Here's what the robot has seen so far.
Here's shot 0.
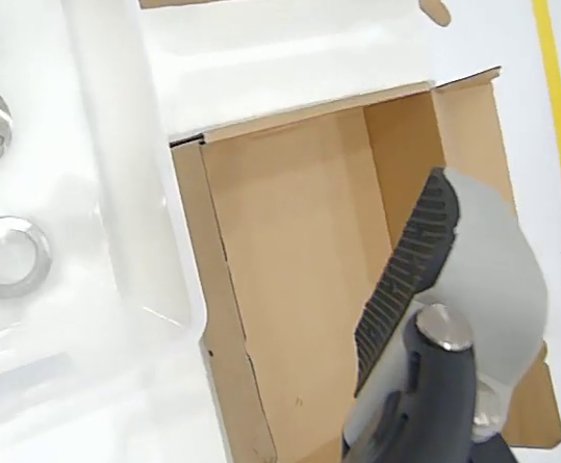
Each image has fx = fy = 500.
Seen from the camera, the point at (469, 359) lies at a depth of 8.5 cm.
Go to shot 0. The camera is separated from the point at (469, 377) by 8.3 cm.
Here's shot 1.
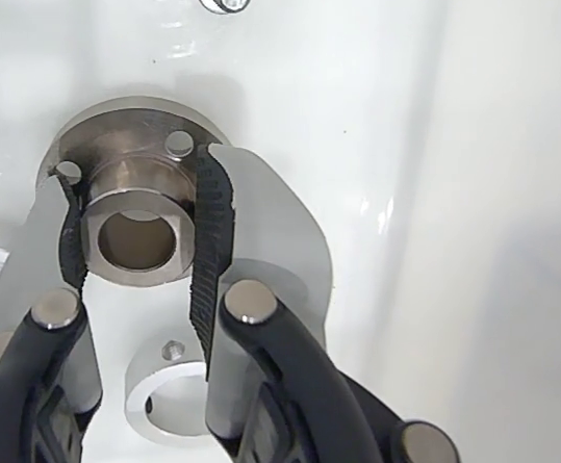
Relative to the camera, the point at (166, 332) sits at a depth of 17.7 cm.
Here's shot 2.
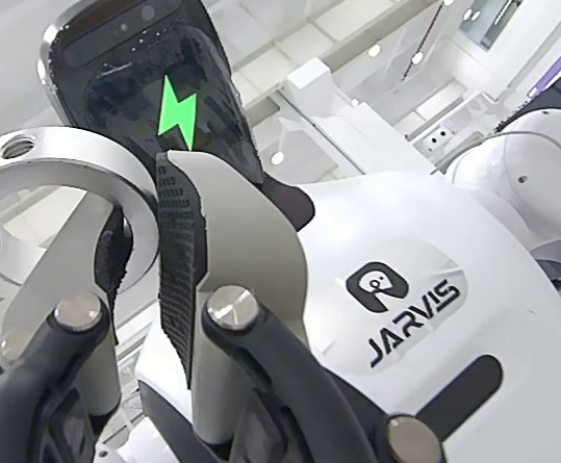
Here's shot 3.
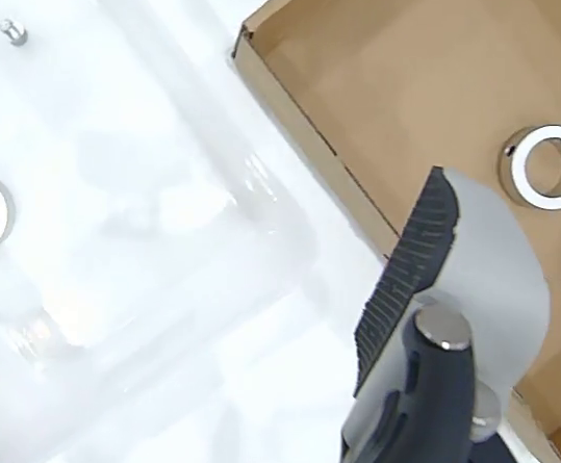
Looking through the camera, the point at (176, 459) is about 32.3 cm away.
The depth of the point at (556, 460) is 29.2 cm.
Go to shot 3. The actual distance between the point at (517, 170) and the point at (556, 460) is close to 15.9 cm.
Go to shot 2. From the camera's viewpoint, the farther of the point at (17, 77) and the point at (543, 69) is the point at (543, 69).
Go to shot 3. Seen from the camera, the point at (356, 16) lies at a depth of 30.9 cm.
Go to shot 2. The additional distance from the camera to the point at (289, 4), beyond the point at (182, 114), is 414.0 cm.
